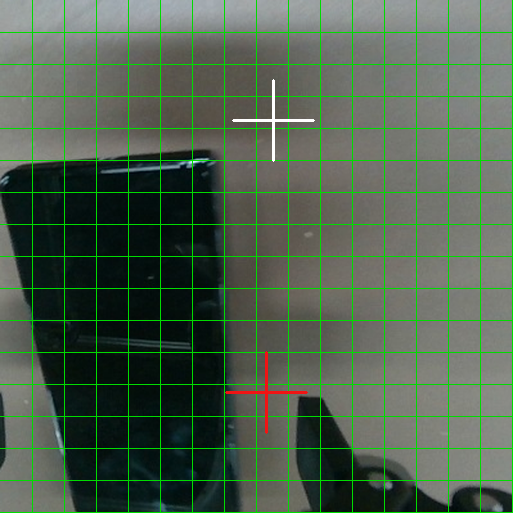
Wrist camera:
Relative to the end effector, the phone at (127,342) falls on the left.
